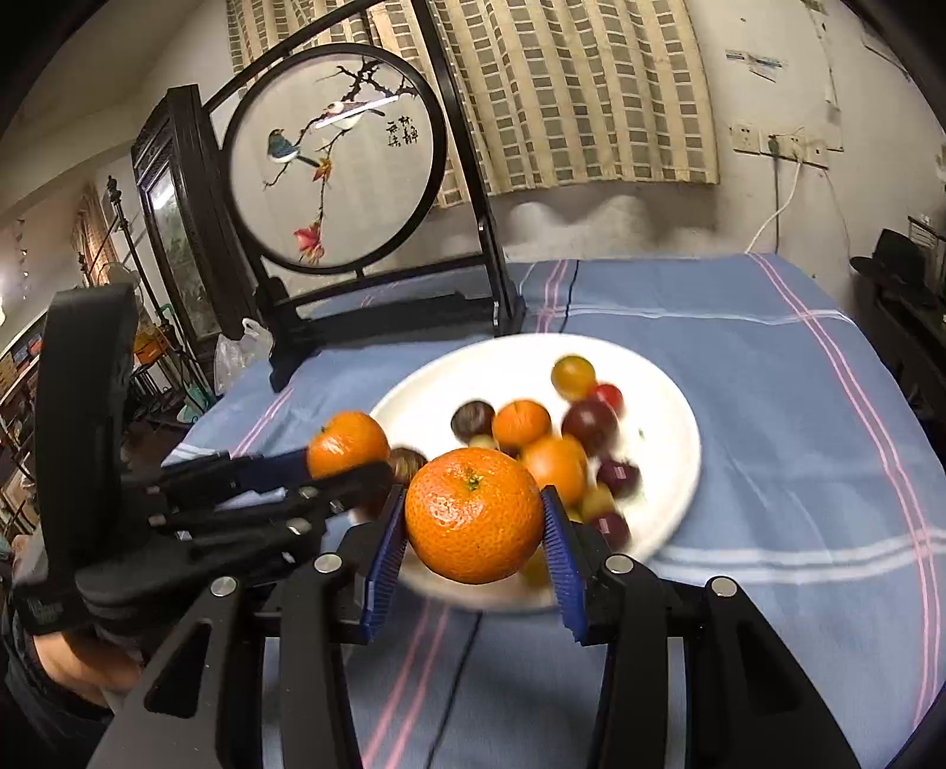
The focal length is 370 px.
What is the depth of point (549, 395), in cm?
31.4
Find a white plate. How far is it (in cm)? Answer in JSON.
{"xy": [504, 370], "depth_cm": 34.3}
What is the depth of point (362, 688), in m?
0.156
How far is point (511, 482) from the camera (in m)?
0.106
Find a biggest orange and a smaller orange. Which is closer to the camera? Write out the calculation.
Biggest orange: pixel (471, 506), depth ≈ 10.1 cm
Smaller orange: pixel (520, 423), depth ≈ 25.4 cm
Depths: 10.1 < 25.4
Closer: biggest orange
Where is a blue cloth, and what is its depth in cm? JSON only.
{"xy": [747, 351], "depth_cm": 29.4}
